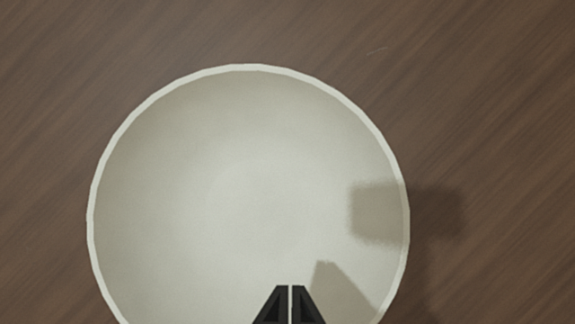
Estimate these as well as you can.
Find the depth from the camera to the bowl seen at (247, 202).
Approx. 22.2 cm
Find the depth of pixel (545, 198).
Approx. 22.3 cm
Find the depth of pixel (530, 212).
Approx. 22.3 cm
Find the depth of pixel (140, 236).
Approx. 20.0 cm
